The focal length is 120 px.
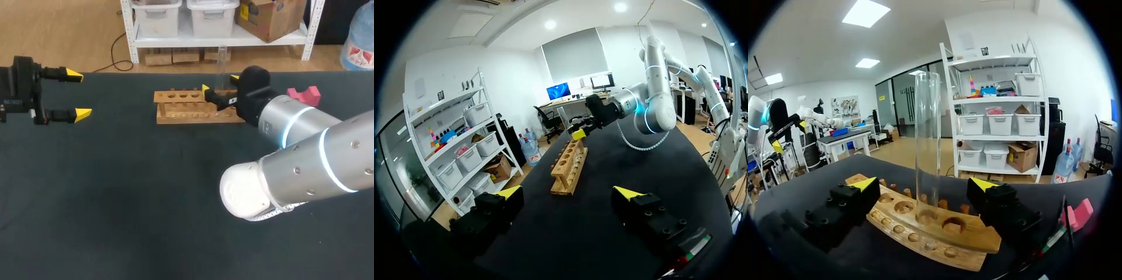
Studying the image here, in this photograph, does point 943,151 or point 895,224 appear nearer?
point 895,224

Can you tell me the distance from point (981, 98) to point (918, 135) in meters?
1.30

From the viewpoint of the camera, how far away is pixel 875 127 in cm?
355.7

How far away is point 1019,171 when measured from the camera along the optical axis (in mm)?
1095

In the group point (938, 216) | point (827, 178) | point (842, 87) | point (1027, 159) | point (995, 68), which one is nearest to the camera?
point (938, 216)

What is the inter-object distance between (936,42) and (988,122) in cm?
255.8

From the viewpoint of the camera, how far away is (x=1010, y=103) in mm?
1367

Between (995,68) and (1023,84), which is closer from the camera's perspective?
(1023,84)

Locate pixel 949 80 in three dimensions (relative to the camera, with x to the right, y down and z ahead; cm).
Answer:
(25.4, -64.8, 132.3)

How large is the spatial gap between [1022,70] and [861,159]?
1.98m

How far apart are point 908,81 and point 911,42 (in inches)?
54.57

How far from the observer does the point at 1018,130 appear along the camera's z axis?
3.501ft

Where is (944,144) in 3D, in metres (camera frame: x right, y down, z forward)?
(0.431, 0.202, 3.098)

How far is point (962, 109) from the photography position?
1.78 meters

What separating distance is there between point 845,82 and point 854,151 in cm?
254.3

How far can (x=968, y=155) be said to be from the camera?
1435mm

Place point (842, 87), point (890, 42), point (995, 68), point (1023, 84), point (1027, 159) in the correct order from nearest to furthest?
point (1023, 84) → point (1027, 159) → point (995, 68) → point (890, 42) → point (842, 87)

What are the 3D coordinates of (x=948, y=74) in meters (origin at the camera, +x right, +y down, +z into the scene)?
(0.248, -0.713, 1.308)

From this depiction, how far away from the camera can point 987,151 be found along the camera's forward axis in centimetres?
130.5

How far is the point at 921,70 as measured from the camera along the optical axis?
3.32m

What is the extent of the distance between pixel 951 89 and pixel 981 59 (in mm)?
520

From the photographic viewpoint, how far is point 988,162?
1.31m

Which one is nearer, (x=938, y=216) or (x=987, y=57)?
(x=938, y=216)
